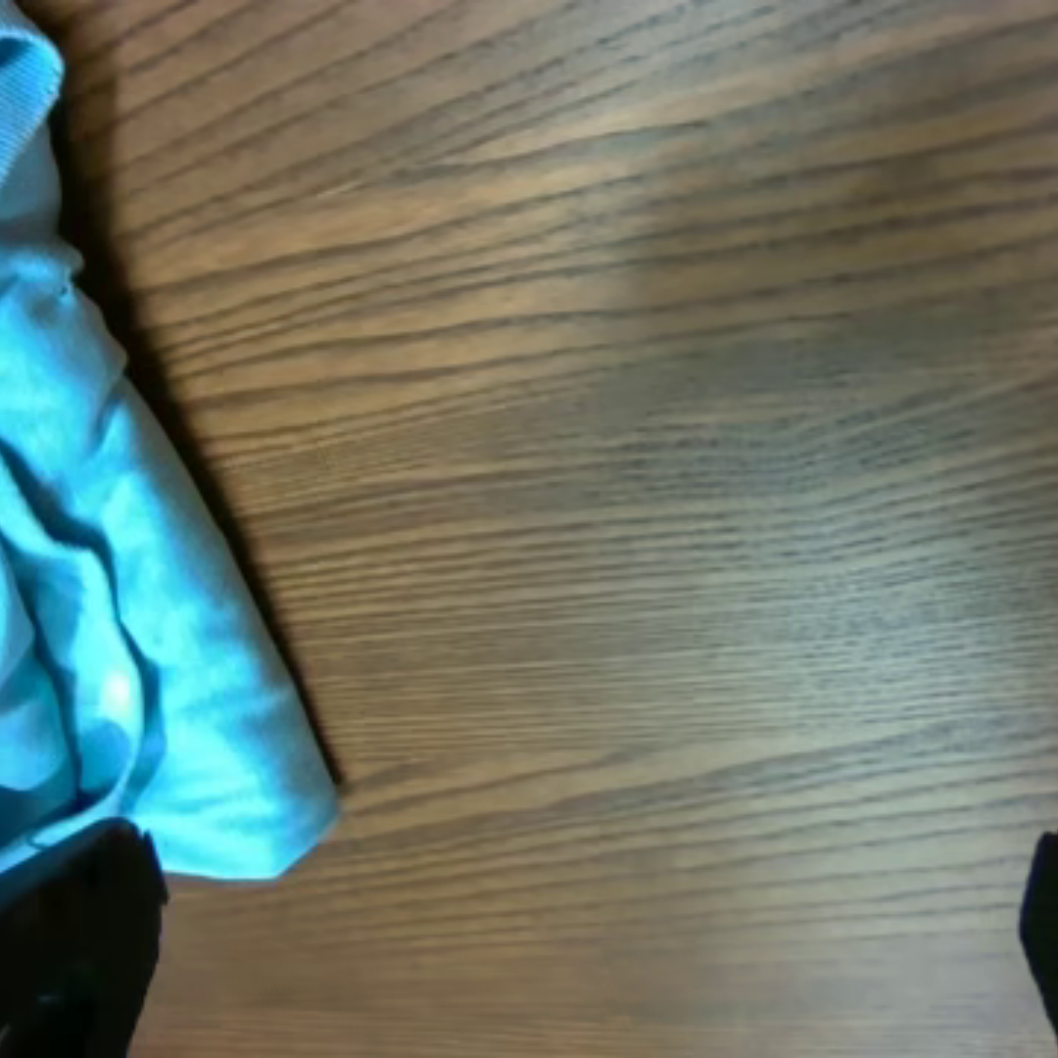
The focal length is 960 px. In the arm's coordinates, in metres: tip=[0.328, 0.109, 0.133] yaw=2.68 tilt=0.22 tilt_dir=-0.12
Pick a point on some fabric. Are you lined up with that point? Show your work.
Fabric: pixel (33, 680)
Spot straight below the gripper: (725, 388)
Error right in the image ≈ -0.166 m
Error up in the image ≈ -0.076 m
Image right, in the arm's axes = (cos(yaw), sin(yaw)) = (cos(2.68), sin(2.68)) = (-0.895, 0.445)
Image up, in the arm's axes = (-sin(yaw), cos(yaw)) = (-0.445, -0.895)
Move = error right × image right + error up × image up = -0.166 × (-0.895, 0.445) + (-0.076) × (-0.445, -0.895) = (0.182, -0.006) m
New position = tip + move = (0.328, 0.109) + (0.182, -0.006) = (0.510, 0.103) m
Distance to move = √(0.182² + (-0.006)²) = 0.182 m
Lined up (within 0.02 m)? 0.182 ≥ 0.02, so no
